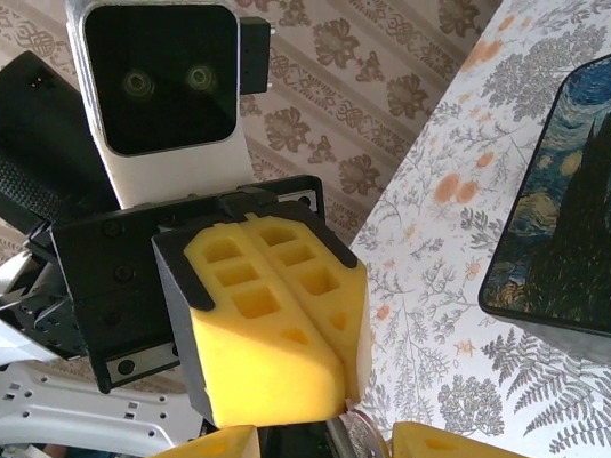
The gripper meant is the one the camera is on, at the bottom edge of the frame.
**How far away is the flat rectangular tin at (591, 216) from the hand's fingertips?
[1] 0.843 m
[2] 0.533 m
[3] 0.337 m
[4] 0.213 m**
4

